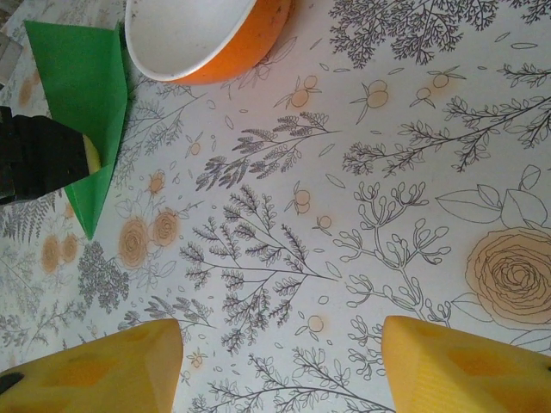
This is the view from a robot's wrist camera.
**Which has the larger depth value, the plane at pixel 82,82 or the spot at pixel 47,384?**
plane at pixel 82,82

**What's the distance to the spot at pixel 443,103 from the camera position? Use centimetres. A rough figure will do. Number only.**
16

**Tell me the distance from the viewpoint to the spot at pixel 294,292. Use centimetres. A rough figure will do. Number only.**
19

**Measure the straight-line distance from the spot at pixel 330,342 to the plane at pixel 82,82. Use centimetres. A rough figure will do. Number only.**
31

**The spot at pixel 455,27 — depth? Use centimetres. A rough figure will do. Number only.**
16

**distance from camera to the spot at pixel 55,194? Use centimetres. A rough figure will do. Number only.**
36

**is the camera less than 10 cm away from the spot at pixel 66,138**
No.

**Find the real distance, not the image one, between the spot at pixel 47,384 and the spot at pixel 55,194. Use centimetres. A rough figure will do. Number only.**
37

